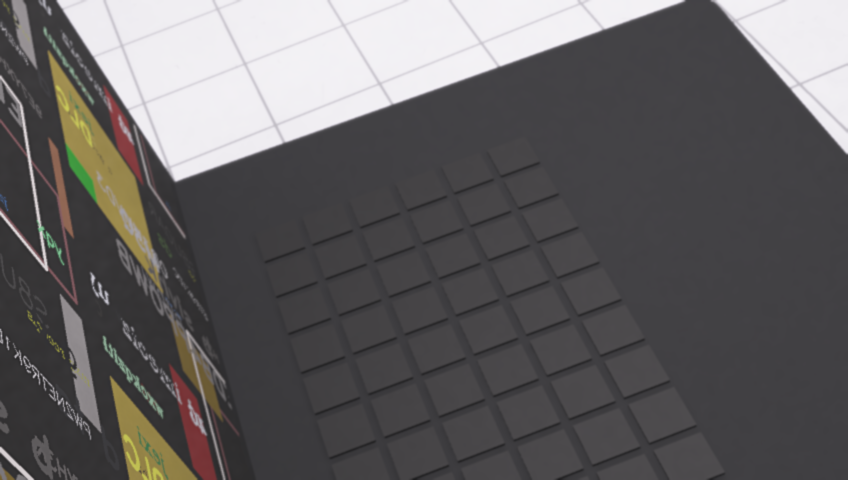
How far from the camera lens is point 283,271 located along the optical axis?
48.3 centimetres

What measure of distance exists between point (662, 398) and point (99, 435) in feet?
0.647

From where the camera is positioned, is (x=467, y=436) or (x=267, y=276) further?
(x=267, y=276)

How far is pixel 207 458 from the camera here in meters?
0.369

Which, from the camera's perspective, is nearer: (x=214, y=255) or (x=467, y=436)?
(x=467, y=436)

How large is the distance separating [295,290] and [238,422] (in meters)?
0.060

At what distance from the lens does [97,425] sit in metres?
0.284

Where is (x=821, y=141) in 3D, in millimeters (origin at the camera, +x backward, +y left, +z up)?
(-480, -146, 36)

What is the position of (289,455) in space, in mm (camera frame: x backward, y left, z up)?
(-427, 44, -70)

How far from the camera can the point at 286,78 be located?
0.581m

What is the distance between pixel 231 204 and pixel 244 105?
0.246 ft

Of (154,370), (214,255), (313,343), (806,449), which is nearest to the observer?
(154,370)

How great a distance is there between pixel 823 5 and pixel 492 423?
0.251m

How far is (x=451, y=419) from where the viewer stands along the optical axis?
0.424 m

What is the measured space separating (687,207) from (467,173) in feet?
0.279

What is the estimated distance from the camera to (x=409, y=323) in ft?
1.491

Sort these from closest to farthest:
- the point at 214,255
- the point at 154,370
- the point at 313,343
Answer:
the point at 154,370 < the point at 313,343 < the point at 214,255

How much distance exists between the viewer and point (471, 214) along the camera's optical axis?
485 mm

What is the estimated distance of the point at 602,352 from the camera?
431 mm

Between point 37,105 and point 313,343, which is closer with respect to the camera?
point 37,105

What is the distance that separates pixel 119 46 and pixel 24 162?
31.1cm

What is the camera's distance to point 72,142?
0.383 metres

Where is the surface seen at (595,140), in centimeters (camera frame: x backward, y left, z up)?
(-50.1, -6.6, 3.8)
